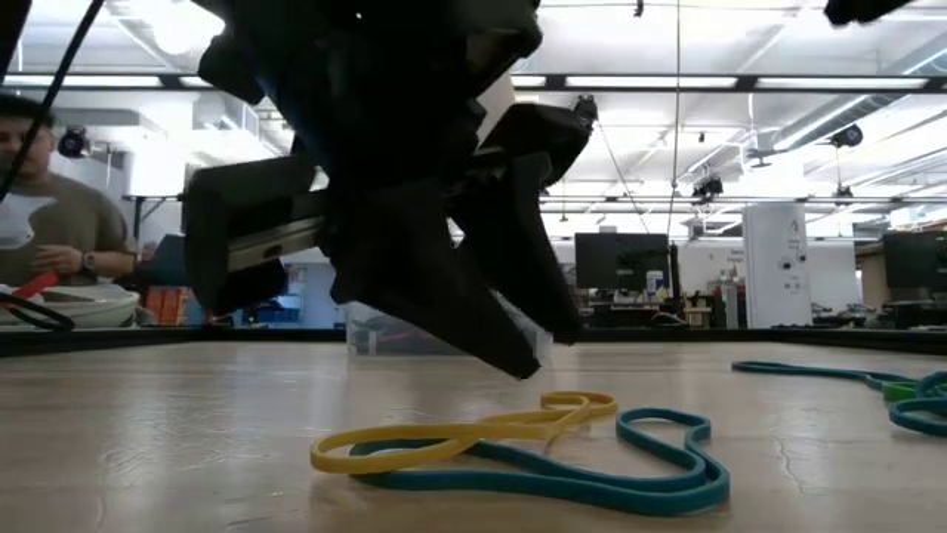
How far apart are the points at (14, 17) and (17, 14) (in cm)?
0.3
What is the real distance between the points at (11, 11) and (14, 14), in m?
0.002
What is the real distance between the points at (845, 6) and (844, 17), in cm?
0.4
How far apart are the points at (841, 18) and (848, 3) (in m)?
0.006
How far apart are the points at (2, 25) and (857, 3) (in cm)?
53.6
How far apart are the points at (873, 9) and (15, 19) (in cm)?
54.0
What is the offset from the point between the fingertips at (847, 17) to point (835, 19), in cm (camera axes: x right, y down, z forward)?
-0.1, -0.1, 0.5
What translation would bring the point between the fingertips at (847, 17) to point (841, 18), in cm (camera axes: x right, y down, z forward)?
0.1, -0.2, 0.5
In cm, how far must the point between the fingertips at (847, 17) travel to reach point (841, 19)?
0.6
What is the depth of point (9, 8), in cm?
35.8
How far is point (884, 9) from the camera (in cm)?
19.4
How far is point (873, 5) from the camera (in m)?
0.194
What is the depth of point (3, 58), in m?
0.367
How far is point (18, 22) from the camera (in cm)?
36.5
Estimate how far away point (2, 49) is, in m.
0.364
